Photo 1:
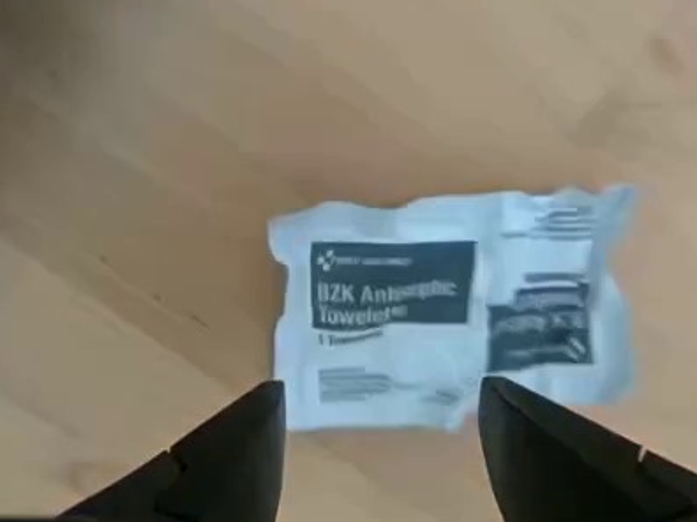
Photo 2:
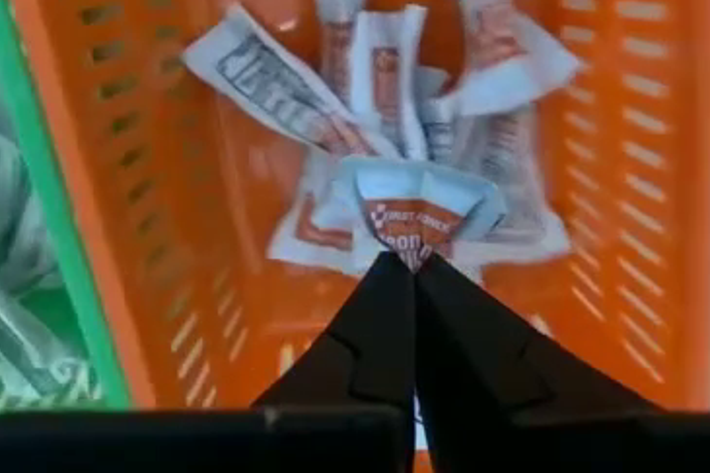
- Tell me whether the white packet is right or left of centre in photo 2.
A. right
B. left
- B.
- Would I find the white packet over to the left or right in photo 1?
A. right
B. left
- A.
